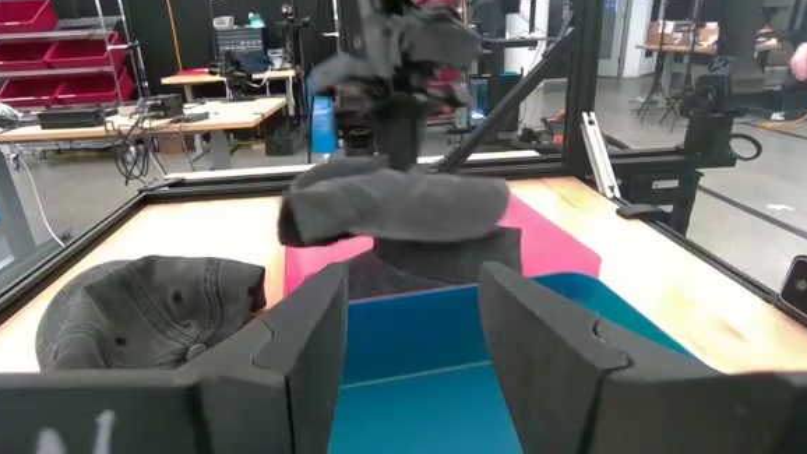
Tell me: does a rightward step of the gripper take it toward the dark hat at x=145, y=309? nope
Keeping the gripper still, would the blue bin at x=419, y=403 need to go left to be in line with it? yep
Take the dark hat at x=145, y=309 as the reference point: in the frame, is the blue bin at x=419, y=403 up or down from it? down
